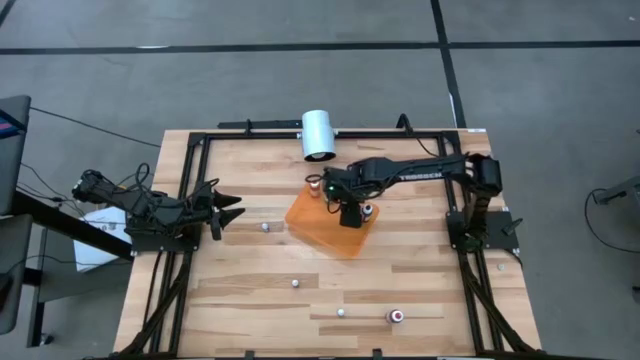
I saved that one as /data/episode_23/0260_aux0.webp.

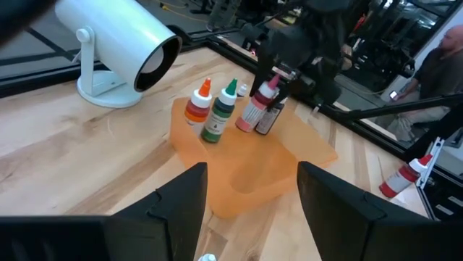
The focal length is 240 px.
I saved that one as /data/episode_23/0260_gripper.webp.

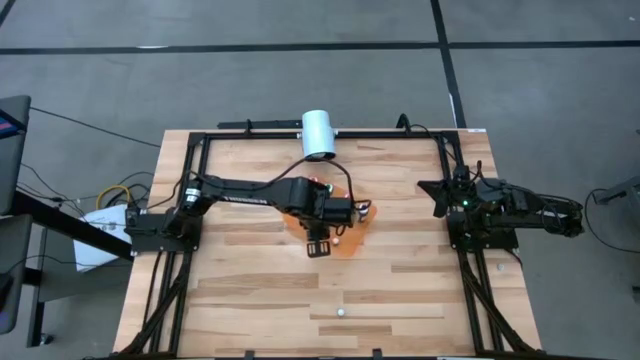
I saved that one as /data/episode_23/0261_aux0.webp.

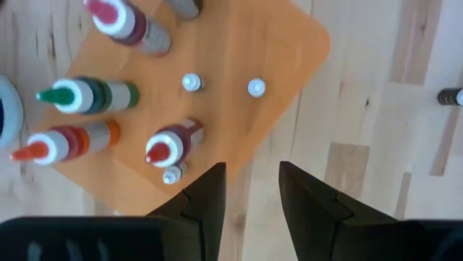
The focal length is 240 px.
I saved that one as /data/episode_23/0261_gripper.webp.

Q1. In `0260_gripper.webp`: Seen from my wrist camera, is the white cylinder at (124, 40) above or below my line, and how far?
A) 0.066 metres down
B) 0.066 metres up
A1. B)

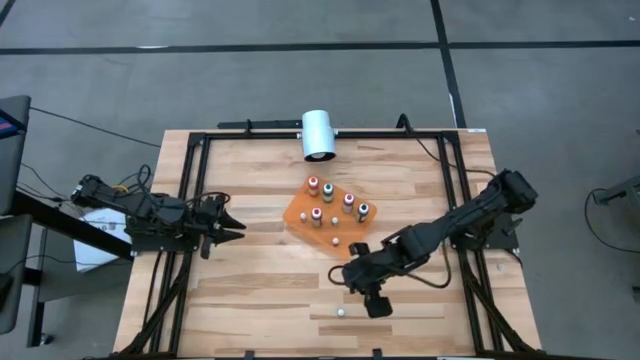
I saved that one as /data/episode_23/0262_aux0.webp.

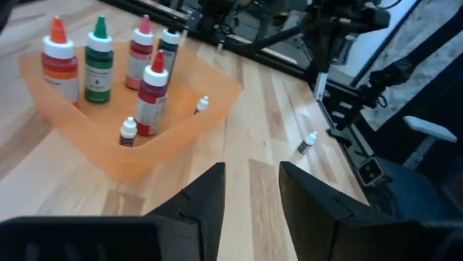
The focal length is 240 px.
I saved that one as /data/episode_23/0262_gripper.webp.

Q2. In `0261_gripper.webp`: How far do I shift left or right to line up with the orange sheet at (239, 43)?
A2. 0.004 metres left

